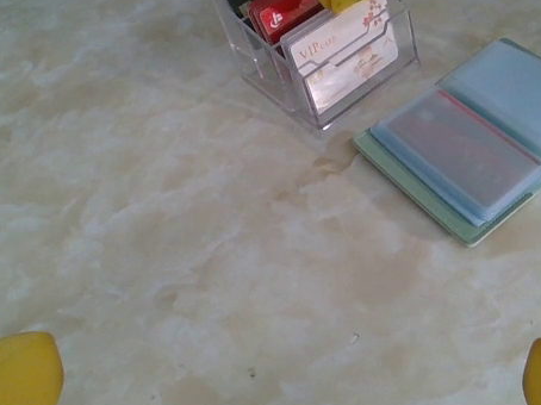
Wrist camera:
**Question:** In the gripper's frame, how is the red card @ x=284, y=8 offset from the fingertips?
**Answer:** Left by 5mm, up by 42mm, forward by 271mm.

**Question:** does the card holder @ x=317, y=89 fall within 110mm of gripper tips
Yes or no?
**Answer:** No.

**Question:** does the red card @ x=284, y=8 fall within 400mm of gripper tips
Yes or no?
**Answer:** Yes.

